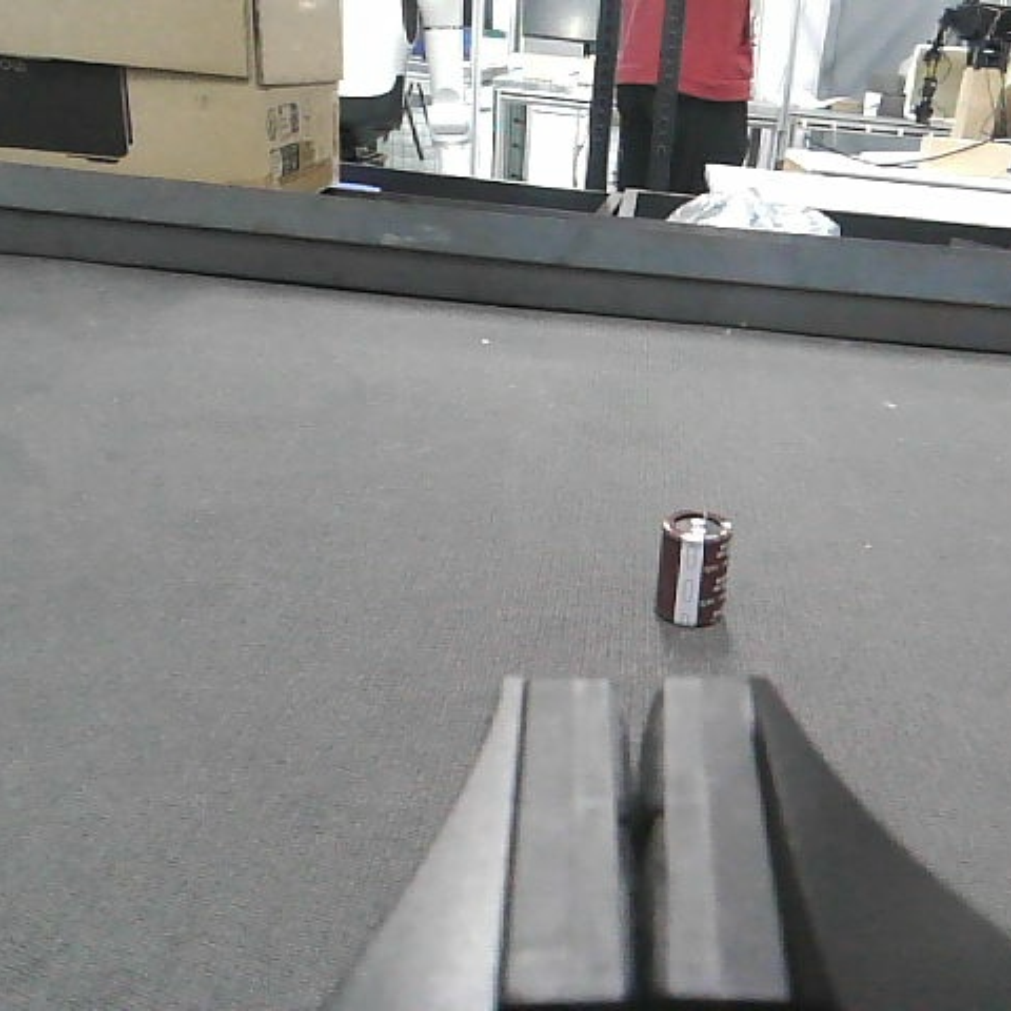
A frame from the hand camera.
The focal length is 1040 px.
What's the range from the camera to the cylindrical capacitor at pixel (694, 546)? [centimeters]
It's about 42.2 centimeters away.
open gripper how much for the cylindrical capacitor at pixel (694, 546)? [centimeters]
I'd put it at 2.7 centimeters.
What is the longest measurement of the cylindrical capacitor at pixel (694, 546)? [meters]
My estimate is 0.048 meters.
